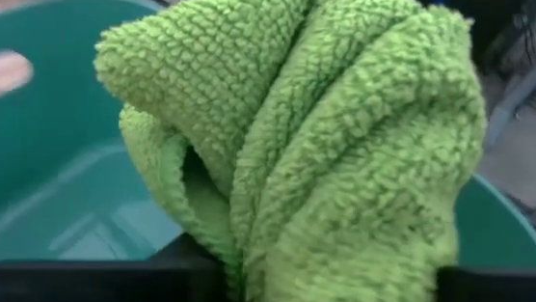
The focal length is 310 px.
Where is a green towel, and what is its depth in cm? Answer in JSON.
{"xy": [295, 83], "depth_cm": 6.4}
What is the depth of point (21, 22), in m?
0.173
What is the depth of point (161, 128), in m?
0.077
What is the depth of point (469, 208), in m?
0.126
